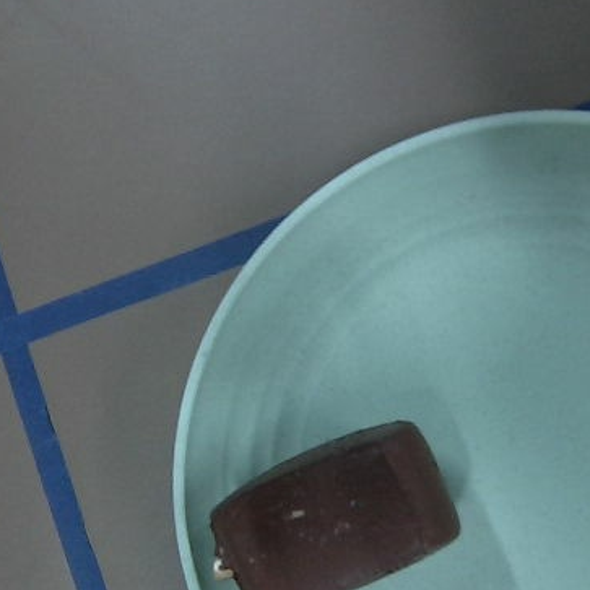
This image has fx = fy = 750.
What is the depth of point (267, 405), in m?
0.222
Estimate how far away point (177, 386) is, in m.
0.236
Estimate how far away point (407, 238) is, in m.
0.218
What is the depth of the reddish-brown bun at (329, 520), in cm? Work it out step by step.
Real size ≈ 6.3 cm
Edges: (219, 567), (439, 474)
Size in pixels = sqrt((439 - 219)^2 + (567 - 474)^2) = 239 px
Depth = focal length * real size / size in pixels = 750 * 6.3 / 239 = 19.8 cm
